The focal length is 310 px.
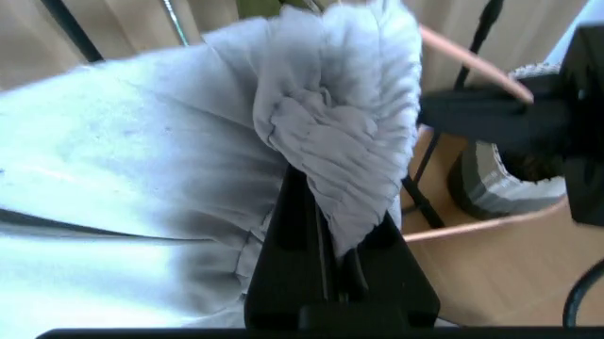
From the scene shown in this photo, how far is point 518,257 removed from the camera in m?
1.114

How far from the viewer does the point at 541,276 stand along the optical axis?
1075 millimetres

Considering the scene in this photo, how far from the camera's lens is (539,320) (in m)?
1.004

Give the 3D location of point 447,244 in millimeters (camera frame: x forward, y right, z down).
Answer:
(1165, 574, 298)

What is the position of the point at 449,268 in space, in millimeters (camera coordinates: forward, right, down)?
(1118, 560, 378)

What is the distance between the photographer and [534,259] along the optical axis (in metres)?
1.104

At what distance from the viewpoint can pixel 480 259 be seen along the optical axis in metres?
1.124

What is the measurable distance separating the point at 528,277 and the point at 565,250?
18.1 centimetres

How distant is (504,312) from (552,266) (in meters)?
0.259

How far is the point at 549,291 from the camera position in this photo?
41.28 inches

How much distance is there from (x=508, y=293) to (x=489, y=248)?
0.534 feet

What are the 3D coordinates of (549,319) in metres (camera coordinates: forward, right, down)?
(1.004, 0.841, 0.514)

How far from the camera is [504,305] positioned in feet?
3.415

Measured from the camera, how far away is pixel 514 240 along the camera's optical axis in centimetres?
114.3

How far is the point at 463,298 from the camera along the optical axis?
1.063 m
